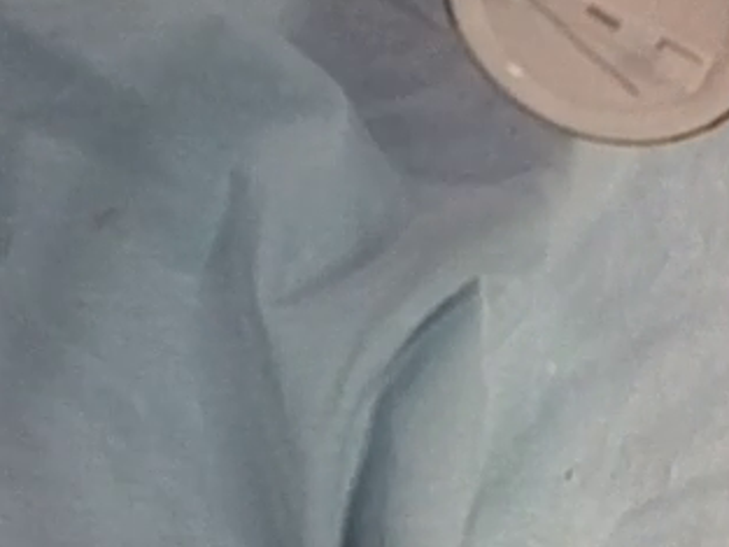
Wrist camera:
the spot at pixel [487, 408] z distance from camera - 123 mm
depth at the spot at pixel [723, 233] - 144 mm
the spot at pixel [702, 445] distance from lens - 125 mm
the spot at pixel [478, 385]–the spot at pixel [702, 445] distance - 42 mm
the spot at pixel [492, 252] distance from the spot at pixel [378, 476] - 44 mm
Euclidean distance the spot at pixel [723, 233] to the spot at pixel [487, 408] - 63 mm
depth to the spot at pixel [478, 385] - 124 mm
